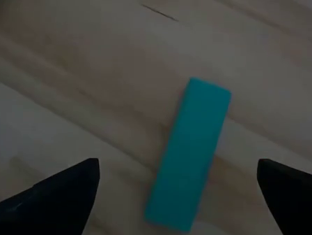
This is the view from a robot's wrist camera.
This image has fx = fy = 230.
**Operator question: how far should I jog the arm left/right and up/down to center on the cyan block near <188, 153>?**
Go 0.5 centimetres right and 0.3 centimetres up.

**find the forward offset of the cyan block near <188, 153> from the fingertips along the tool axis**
Around 0.8 centimetres to go.

